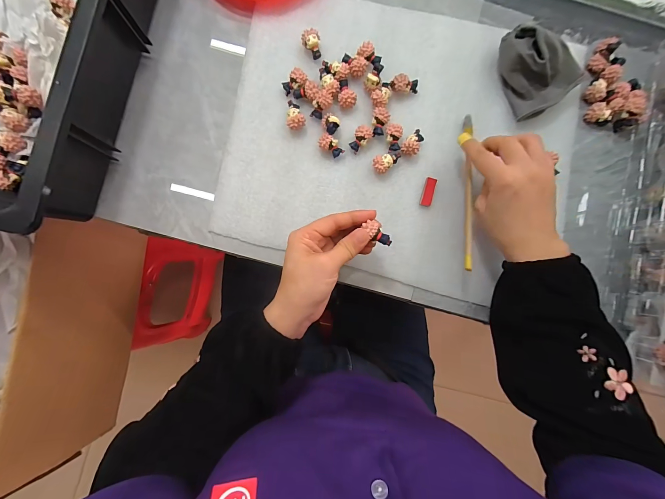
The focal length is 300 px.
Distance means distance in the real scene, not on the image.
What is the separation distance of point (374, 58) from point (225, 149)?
204 mm

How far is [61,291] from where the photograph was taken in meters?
0.397

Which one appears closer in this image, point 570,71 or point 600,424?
point 600,424

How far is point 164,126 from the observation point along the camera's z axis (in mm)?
344

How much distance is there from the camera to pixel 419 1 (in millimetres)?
375

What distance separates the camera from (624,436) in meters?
0.246

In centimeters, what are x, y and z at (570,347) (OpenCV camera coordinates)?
(21.4, 8.8, 26.7)

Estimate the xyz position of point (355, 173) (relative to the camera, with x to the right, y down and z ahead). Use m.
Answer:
(0.027, -0.089, 0.347)

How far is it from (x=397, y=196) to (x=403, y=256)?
0.070 m

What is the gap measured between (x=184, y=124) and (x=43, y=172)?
0.145 m

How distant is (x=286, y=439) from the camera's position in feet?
0.749

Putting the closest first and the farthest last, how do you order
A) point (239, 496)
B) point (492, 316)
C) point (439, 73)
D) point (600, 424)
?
point (239, 496), point (600, 424), point (492, 316), point (439, 73)

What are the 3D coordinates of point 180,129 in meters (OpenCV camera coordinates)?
(-0.176, -0.139, 0.344)

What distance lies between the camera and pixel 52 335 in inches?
15.50

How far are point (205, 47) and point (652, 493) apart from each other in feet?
1.908

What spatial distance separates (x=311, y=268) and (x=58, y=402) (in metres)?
0.436

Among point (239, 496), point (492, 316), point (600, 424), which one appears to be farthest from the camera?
point (492, 316)

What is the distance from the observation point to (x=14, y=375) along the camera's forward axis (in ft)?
1.179

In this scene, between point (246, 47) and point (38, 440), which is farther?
point (38, 440)

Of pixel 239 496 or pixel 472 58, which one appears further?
pixel 472 58

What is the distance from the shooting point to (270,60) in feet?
1.144

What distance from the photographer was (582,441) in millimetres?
251

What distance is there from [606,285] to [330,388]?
349 millimetres
